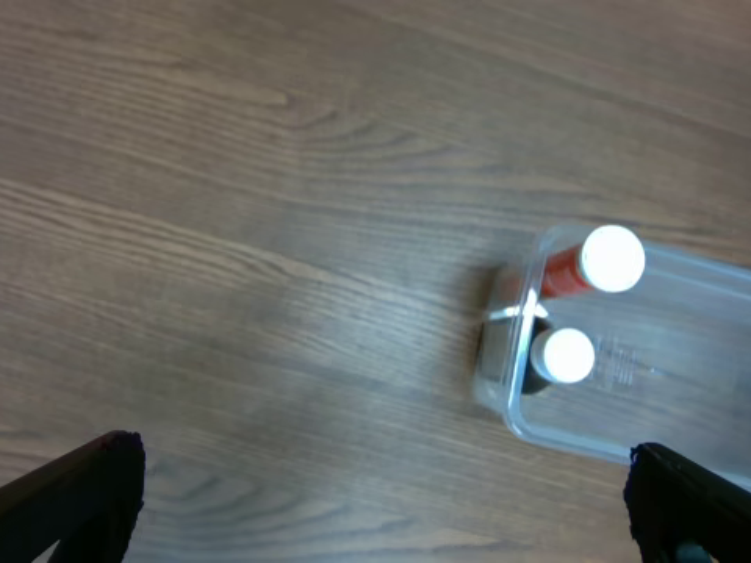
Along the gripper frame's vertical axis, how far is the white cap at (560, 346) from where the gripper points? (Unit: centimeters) Down by 8.2 cm
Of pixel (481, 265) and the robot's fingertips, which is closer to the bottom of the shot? The robot's fingertips
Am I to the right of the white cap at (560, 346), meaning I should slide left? No
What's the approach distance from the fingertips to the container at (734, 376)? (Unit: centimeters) 27.3 cm
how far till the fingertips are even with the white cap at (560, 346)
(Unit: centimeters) 16.4 cm
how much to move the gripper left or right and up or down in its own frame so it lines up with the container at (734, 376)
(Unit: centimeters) Right by 29.3 cm, down by 18.3 cm
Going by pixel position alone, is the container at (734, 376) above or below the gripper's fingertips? Above
